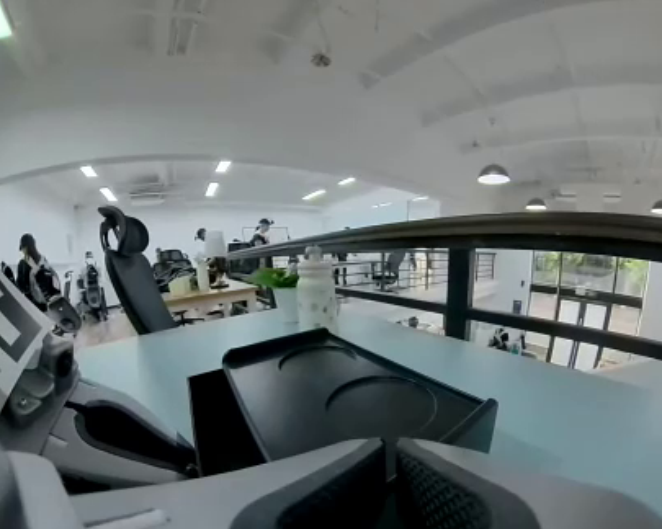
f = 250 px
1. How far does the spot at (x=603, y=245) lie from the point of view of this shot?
29.5 centimetres
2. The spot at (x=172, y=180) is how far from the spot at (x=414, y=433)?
600.6 centimetres
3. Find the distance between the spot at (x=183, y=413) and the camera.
28.5 centimetres
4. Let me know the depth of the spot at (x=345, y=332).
59.7 centimetres
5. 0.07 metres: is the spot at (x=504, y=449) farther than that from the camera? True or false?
true
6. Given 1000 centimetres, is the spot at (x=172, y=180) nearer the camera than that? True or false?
true
